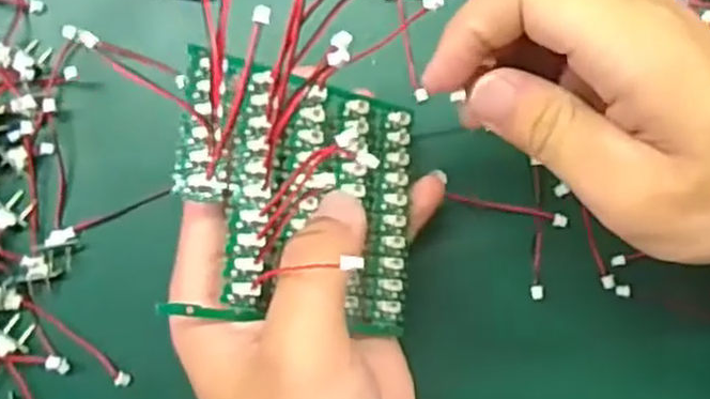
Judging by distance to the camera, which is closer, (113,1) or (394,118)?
(394,118)

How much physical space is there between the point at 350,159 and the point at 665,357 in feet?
0.497

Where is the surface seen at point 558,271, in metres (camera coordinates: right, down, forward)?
(0.081, 0.028, 0.303)

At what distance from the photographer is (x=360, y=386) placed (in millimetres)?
222

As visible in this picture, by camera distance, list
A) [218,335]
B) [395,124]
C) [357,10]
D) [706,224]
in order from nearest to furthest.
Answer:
[706,224], [218,335], [395,124], [357,10]

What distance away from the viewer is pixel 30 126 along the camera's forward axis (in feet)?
1.012

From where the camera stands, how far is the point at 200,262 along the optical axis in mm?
239

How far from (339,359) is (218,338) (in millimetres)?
40

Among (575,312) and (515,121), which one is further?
(575,312)

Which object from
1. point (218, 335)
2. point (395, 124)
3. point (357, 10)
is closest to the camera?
point (218, 335)

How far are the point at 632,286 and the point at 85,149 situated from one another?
0.742ft

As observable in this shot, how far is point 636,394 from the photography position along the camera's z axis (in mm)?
302

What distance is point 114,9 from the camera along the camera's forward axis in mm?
316

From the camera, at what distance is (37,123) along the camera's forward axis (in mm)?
308

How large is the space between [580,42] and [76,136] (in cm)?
20.5

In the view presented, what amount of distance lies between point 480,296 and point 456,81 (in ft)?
0.349

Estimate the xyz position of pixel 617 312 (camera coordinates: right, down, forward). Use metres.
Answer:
(0.104, 0.045, 0.303)

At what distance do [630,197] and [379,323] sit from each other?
9.6 cm

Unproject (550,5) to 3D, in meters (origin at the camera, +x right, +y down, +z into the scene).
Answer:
(0.053, -0.052, 0.207)

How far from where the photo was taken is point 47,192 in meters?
0.313

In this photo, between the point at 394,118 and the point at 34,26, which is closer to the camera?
the point at 394,118

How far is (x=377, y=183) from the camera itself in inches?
10.68

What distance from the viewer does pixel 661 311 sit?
302 mm
